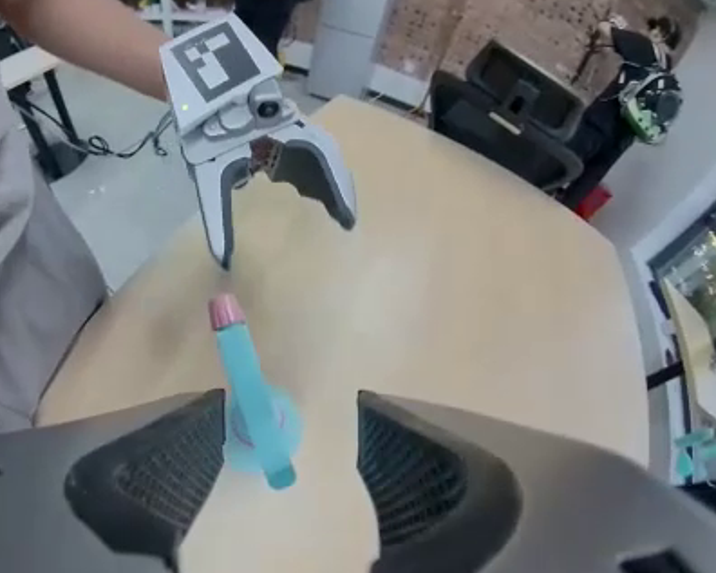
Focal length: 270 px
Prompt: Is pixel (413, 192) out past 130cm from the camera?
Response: Nope.

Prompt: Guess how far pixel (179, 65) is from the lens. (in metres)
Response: That's 0.128m.

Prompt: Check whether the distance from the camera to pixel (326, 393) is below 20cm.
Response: Nope.

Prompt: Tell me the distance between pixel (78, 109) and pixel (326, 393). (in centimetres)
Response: The distance is about 325.4cm.

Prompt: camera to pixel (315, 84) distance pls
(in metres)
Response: Around 2.097m.

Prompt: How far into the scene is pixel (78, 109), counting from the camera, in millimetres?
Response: It's about 1385mm away.

